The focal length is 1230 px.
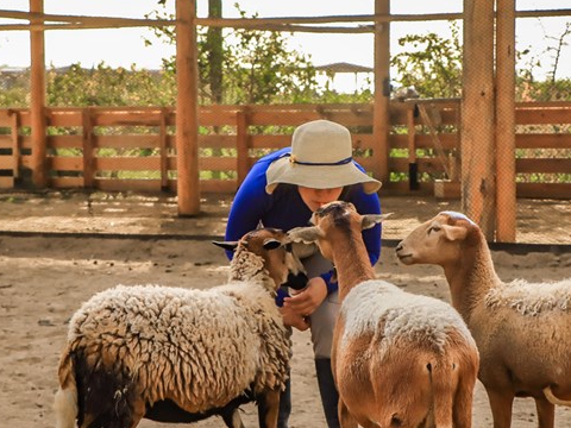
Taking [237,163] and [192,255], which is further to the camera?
[237,163]

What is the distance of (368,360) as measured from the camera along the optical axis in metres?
4.07

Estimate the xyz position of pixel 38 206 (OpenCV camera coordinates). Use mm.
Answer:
(-3109, -97, 15611)

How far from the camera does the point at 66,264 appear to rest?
10889 millimetres

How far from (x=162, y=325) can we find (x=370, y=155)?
1242 cm

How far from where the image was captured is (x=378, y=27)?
15131 millimetres

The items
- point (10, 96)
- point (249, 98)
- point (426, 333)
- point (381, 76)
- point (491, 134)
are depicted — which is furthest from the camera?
point (10, 96)

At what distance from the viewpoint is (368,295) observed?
433 centimetres

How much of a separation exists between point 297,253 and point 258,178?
455 mm

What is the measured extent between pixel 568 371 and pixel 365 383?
0.77 m

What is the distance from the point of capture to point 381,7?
14.8 metres

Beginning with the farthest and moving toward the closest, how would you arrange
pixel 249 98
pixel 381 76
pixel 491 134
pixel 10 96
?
pixel 10 96
pixel 249 98
pixel 381 76
pixel 491 134

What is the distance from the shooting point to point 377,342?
13.3 feet

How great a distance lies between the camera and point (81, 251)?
38.0 ft

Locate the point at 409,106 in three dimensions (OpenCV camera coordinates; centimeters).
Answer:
(162, -140, 1596)

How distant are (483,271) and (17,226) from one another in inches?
371

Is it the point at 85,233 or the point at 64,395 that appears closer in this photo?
the point at 64,395

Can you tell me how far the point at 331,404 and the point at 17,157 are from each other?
1370 cm

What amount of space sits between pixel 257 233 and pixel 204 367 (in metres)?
0.68

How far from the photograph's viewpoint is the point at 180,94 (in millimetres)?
13250

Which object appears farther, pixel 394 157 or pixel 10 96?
pixel 10 96

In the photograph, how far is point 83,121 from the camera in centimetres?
1754

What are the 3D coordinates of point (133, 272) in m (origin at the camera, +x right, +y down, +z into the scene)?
(-1.26, 0.49, 10.24)
